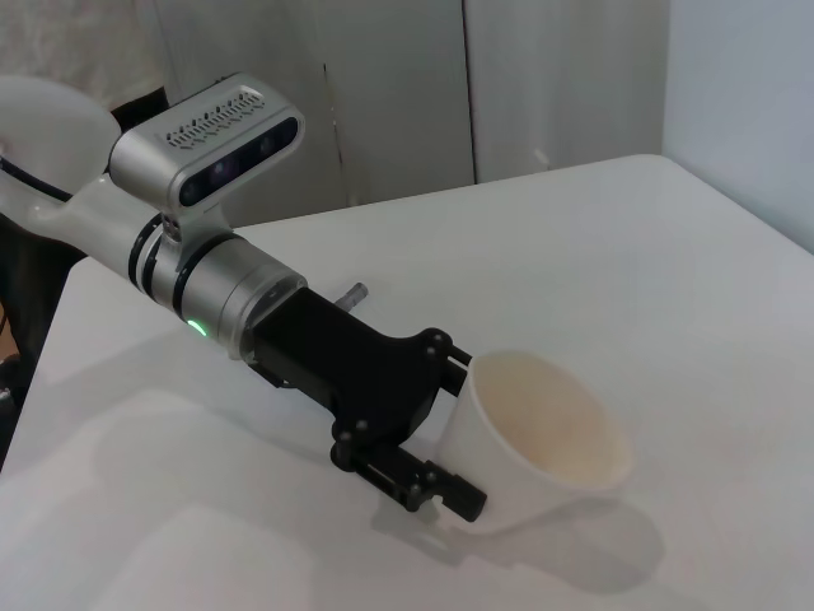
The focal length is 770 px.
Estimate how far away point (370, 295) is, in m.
0.632
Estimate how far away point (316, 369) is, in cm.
37.1
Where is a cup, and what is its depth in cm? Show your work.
Position in the image: (529, 438)
Edges: (438, 460), (602, 406)
Size in pixels = sqrt((602 - 438)**2 + (460 - 406)**2) = 173 px
Actual size ~ 8.9 cm
Depth = focal length * actual size / size in pixels = 770 * 8.9 / 173 = 39.6 cm
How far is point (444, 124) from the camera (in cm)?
204.6
